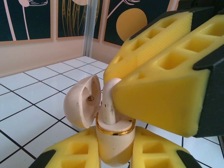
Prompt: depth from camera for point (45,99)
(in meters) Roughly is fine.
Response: 0.42

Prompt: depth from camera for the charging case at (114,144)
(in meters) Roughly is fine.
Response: 0.07

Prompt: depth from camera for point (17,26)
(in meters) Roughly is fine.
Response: 0.50

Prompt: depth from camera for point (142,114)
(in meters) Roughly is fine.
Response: 0.06

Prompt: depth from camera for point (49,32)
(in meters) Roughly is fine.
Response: 0.63

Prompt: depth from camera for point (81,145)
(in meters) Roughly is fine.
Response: 0.07

